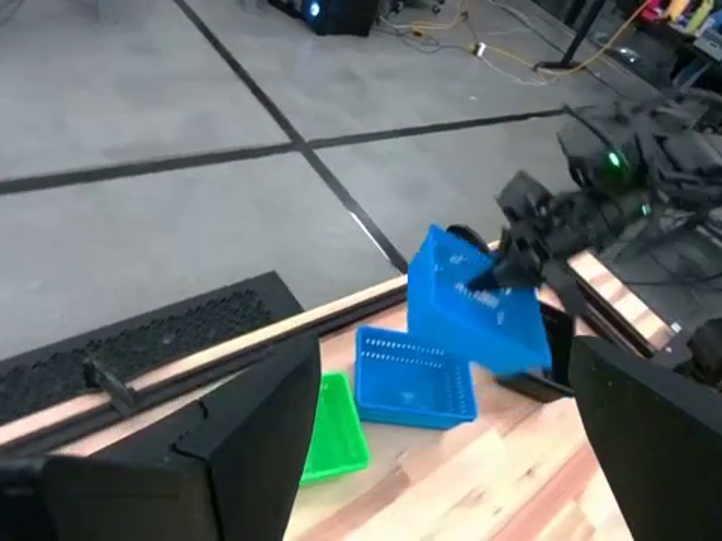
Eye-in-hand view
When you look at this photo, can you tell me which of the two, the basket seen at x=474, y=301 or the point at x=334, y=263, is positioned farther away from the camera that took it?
the point at x=334, y=263
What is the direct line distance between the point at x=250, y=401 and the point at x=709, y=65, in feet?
16.1 feet
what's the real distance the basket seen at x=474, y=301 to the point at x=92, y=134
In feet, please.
6.9 feet
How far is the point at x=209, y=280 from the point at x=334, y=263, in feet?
1.6 feet
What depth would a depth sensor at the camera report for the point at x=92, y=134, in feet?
6.9 feet
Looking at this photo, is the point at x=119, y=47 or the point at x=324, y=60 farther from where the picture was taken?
the point at x=324, y=60
